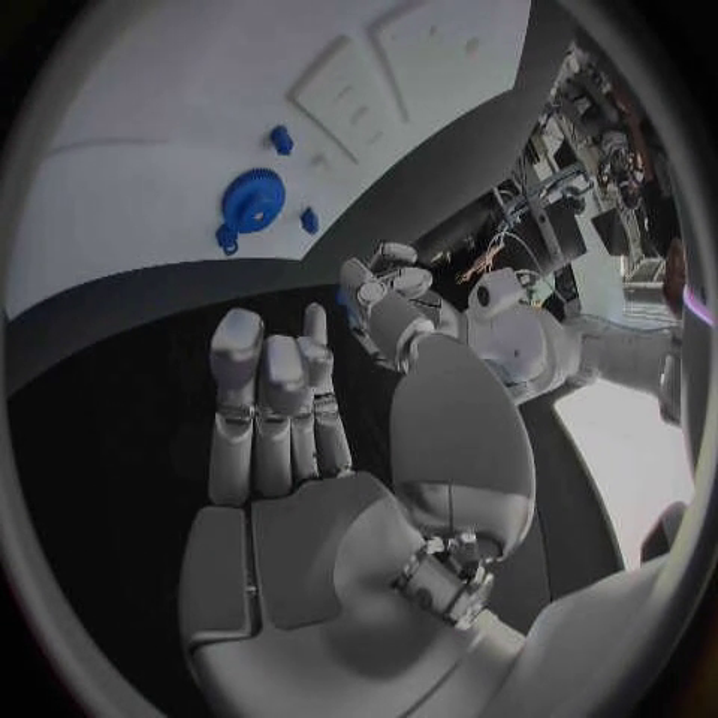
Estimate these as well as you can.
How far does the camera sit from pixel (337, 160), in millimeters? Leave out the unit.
172
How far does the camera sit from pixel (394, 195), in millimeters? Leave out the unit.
302
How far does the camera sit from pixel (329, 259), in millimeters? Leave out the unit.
423
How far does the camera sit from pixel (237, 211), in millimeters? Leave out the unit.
144
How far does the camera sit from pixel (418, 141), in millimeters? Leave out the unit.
188
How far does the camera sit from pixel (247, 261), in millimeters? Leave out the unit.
248
